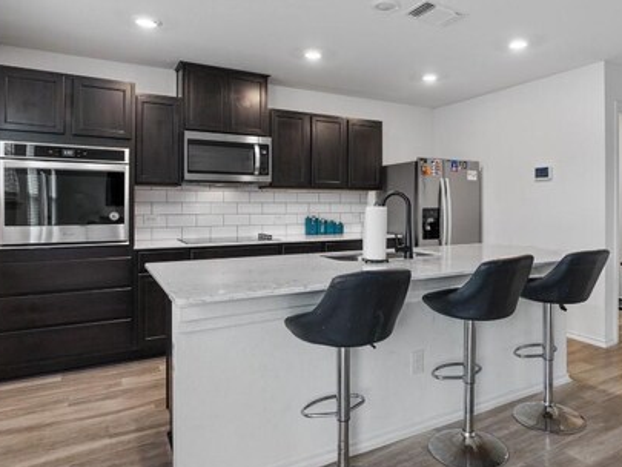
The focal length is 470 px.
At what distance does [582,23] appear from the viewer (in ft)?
9.43

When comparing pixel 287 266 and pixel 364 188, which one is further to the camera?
pixel 364 188

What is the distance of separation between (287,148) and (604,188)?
2.85m

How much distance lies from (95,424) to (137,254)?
1342mm

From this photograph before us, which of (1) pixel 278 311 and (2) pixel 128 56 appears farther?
(2) pixel 128 56

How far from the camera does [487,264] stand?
2.00 meters

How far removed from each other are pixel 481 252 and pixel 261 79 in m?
2.59

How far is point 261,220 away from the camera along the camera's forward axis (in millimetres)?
4877

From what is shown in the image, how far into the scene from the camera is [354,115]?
528 centimetres

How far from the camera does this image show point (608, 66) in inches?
142

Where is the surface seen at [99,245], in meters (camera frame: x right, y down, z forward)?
(-1.52, 0.08, 3.68)

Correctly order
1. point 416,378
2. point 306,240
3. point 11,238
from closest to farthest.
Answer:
point 416,378 < point 11,238 < point 306,240

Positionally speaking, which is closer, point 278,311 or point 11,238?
point 278,311

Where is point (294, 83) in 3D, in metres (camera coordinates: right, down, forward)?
(-0.15, -1.51, 4.73)

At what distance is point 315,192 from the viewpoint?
513cm

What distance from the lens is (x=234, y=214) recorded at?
4.76 meters

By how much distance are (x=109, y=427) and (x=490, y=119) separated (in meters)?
4.27

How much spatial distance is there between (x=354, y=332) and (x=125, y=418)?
69.5 inches

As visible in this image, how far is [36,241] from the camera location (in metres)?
3.52

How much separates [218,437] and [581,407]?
2.09 m

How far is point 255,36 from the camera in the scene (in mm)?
3390

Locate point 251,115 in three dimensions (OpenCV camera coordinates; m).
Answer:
(-0.52, -1.06, 4.30)

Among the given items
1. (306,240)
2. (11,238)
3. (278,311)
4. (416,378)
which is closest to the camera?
(278,311)
